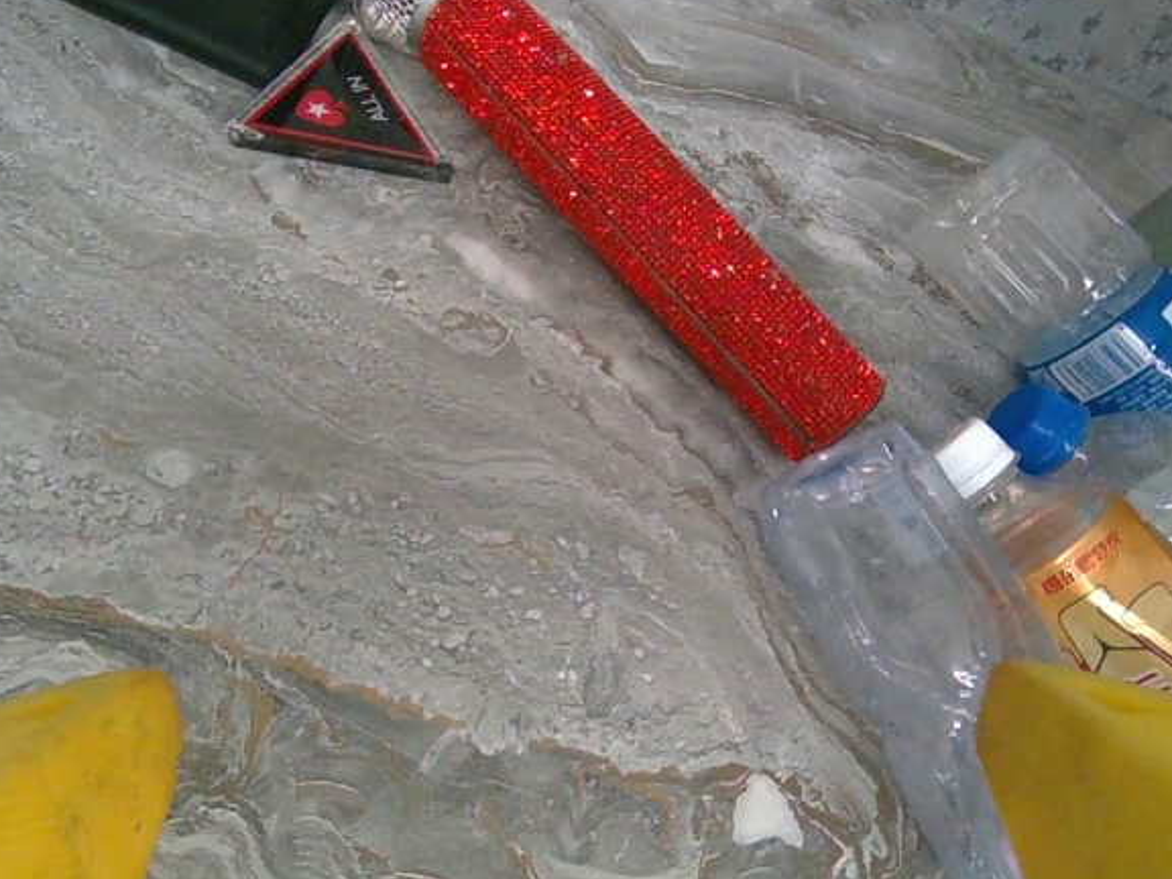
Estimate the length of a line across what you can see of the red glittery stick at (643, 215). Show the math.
Real size ≈ 3.8 cm
Edge pixels: (600, 256), (689, 173)
Size in pixels = √((689 − 600)² + (256 − 173)²) = 122 px
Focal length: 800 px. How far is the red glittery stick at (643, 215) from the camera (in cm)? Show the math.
Distance = focal length × real size / size in pixels = 800 × 3.8 / 122 = 24.9 cm
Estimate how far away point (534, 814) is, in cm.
19.2
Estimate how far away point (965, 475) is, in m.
0.245
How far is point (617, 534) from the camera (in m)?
0.233
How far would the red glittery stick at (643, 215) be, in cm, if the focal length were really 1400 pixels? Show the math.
Distance = focal length × real size / size in pixels = 1400 × 3.8 / 122 = 43.6 cm
